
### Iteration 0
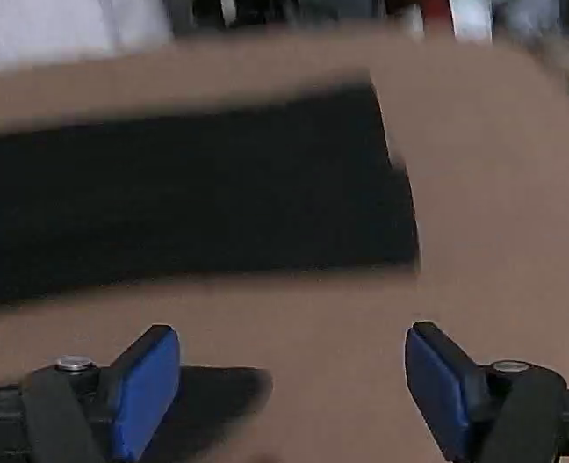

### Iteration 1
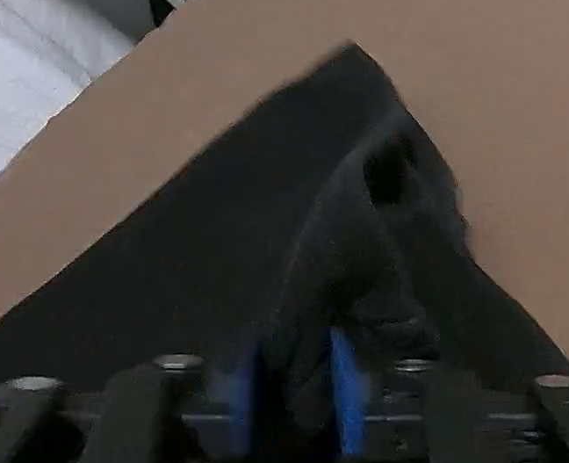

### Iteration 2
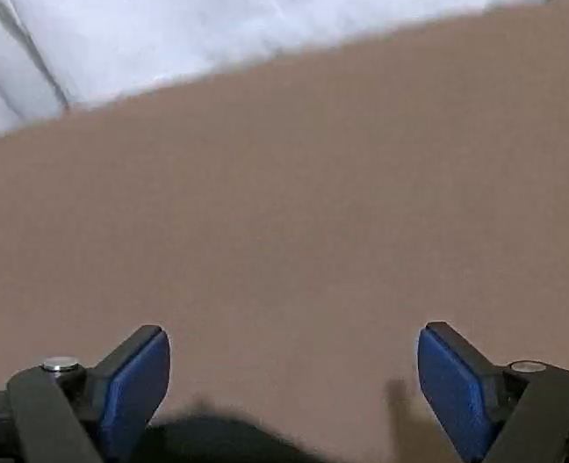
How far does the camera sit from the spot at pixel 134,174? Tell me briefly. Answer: Maybe 43.5 centimeters.
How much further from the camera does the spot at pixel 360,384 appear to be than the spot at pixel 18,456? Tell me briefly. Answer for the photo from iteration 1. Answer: The spot at pixel 360,384 is 2.7 centimeters farther back.
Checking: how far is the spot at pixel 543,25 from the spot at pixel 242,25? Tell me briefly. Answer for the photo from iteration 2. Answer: Roughly 39.6 centimeters.
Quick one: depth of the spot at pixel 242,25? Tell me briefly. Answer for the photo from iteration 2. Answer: I'd say 69.2 centimeters.
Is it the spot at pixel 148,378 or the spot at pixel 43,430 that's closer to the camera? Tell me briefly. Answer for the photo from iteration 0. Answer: The spot at pixel 43,430 is in front.
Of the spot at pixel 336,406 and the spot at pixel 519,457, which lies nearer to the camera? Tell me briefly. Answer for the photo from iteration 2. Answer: The spot at pixel 519,457.
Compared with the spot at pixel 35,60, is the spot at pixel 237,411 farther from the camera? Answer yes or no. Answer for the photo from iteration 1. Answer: no
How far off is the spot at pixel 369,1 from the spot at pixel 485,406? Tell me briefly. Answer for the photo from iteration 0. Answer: I get 85.6 centimeters.
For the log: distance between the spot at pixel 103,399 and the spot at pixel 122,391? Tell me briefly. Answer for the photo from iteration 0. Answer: I'd say 0.5 centimeters.
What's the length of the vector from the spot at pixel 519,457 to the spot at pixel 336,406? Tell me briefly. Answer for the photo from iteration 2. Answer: I get 17.0 centimeters.
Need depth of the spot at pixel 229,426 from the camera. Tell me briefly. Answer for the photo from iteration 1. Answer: The spot at pixel 229,426 sits about 9.0 centimeters away.
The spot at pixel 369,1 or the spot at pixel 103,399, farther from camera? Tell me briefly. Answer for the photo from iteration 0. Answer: The more distant is the spot at pixel 369,1.
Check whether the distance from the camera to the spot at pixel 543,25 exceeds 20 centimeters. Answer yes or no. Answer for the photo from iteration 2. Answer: yes
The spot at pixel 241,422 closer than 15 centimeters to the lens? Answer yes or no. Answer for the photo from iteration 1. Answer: yes
